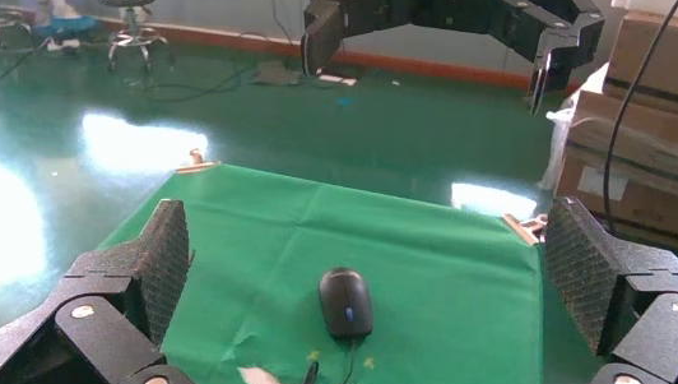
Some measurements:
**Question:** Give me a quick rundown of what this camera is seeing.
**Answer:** A black computer mouse sits on a creased green cloth between two dark gripper fingers. Behind it is a shiny green floor with bright light reflections and some loose cables. Cardboard boxes are stacked on the right, and another dark mechanical part hangs in at the top.

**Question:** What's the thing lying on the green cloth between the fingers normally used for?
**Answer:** It's a computer mouse, used to move a pointer and click on a screen.

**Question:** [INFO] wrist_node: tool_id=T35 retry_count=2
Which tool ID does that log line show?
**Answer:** The log line shows tool ID T35.

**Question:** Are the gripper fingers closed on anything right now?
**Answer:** No, they're wide open.

**Question:** Give an estimate of the distance between the spot at <207, 133> and the mouse at <346, 301>.
**Answer:** 2.40 meters.

